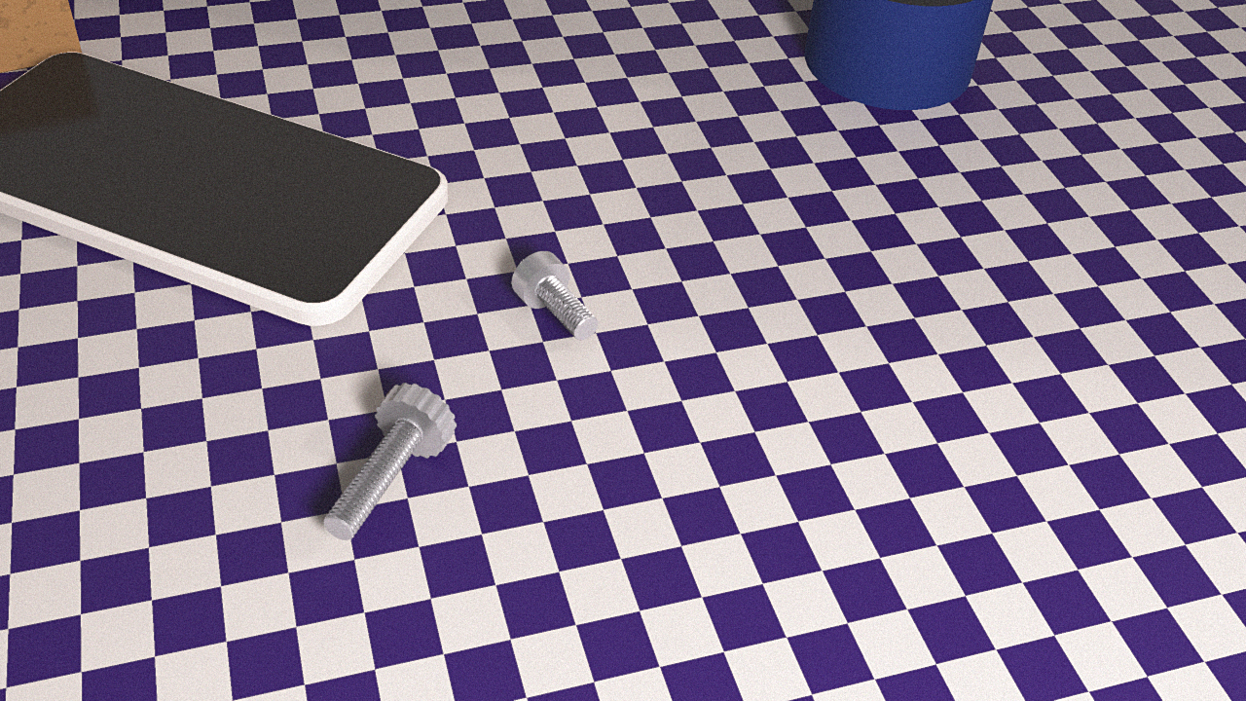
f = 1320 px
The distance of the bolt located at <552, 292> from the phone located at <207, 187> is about 112 mm.
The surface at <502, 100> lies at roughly 444 mm from the camera.
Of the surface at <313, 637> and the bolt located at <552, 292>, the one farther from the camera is the bolt located at <552, 292>.
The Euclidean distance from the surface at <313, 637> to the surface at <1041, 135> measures 294 mm.
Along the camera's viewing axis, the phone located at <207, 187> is 389 mm out.
